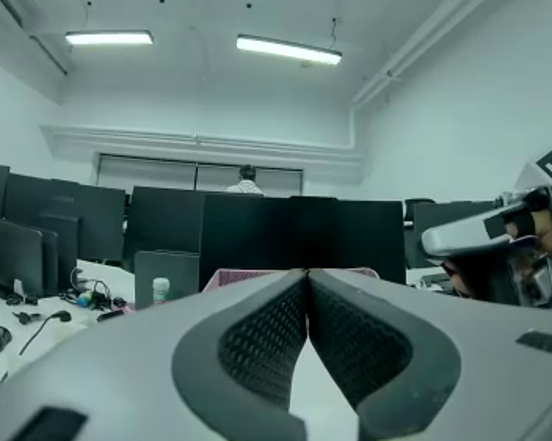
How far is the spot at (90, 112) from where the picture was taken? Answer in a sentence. I'd estimate 9.6 feet.
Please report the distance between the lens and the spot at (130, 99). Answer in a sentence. I'd estimate 9.8 feet.
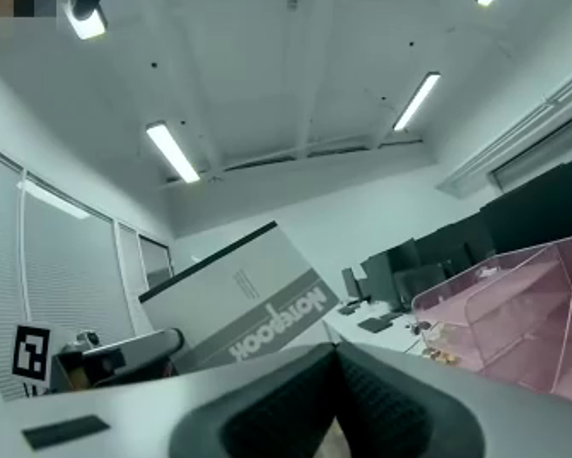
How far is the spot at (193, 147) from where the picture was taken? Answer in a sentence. I'd estimate 12.1 feet.
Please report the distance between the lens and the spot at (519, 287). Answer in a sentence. I'd estimate 1.2 feet.
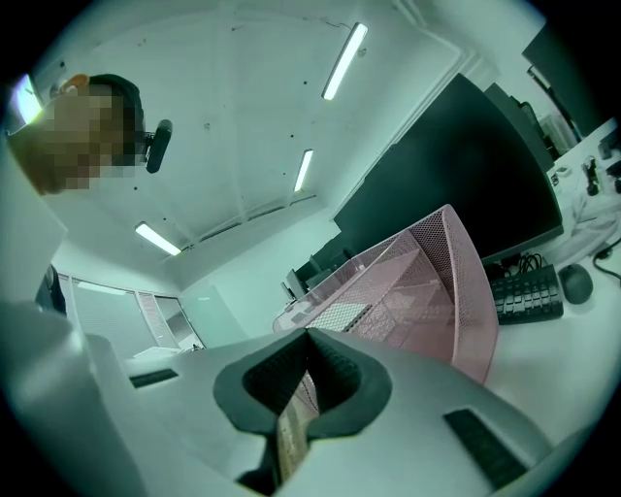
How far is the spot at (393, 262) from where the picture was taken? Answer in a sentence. I'd estimate 0.7 feet.
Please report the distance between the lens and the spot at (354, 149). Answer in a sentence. I'd estimate 9.4 feet.
